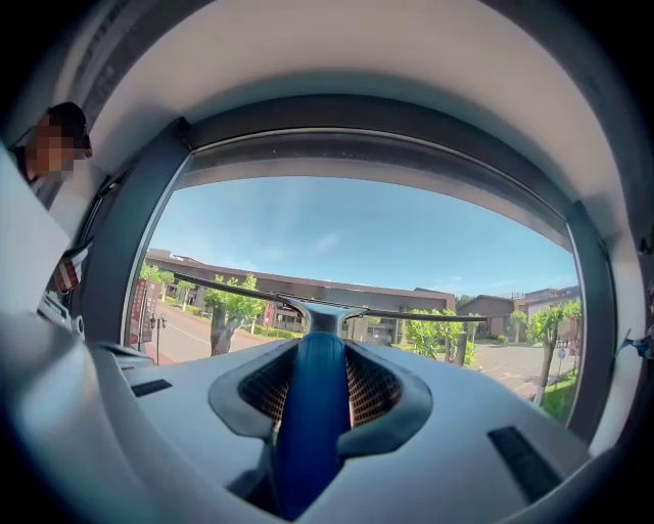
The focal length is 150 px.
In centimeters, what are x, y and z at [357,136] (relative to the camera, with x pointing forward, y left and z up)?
(33.4, -8.3, 34.5)

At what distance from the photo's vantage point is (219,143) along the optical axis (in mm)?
360

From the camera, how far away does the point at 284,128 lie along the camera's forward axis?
32.9 centimetres

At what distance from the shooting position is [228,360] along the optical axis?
6.3cm

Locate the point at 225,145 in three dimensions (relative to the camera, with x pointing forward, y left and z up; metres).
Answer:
(0.370, 0.327, 0.391)

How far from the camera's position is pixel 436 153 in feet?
1.04

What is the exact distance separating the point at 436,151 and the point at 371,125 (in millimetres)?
199

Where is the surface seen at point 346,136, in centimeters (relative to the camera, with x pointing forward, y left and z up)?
(33.8, -5.6, 34.7)

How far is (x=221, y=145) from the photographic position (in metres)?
0.37

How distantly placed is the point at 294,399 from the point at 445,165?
61.3cm

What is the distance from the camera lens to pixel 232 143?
36.6cm

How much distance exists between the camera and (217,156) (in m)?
0.41

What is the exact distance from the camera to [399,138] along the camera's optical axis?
313mm

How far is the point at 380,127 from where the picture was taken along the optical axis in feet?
0.98
